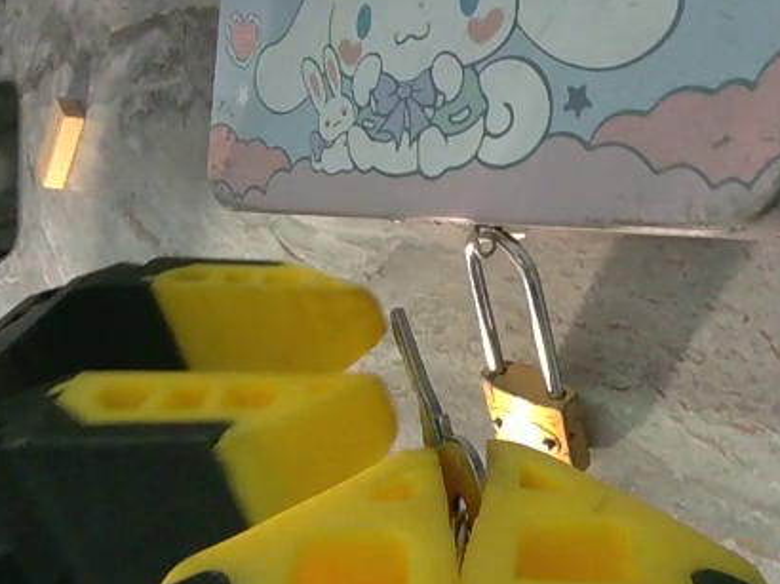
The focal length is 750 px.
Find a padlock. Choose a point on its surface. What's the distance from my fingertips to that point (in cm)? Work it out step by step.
Where the fingertips would meet: at (459, 489), depth ≈ 9.3 cm
Padlock: at (535, 411), depth ≈ 19.8 cm
Ahead = object depth - fingertip depth = 19.8 - 9.3 = 10.5 cm
Right of the fingertips ≈ 2.1 cm
Down from the fingertips ≈ 1.9 cm
Total distance = √(ahead² + right² + down²) = √(10.5² + 2.1² + 1.9²) = 10.9 cm
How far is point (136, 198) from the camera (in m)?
0.448
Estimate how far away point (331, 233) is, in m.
0.303
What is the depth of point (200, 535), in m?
0.131
